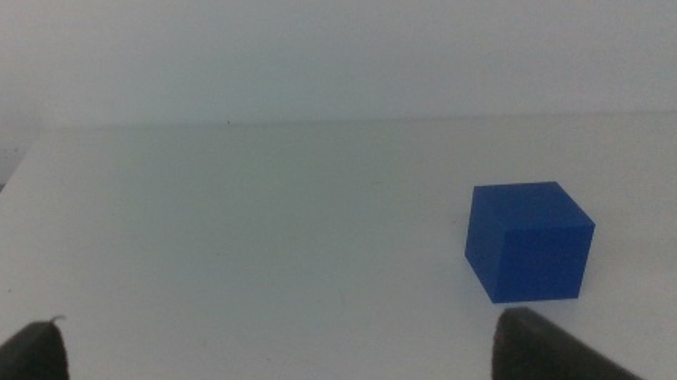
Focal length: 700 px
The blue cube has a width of 7.2 cm.
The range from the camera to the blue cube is 38.1 cm.
